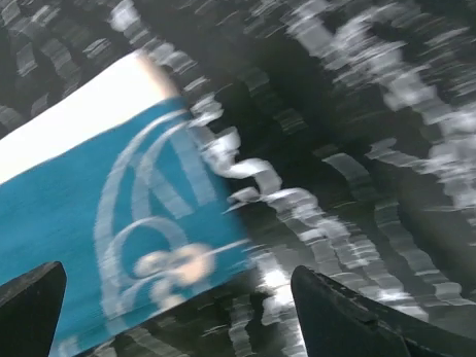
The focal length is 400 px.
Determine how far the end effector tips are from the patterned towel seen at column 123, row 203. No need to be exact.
16 cm.
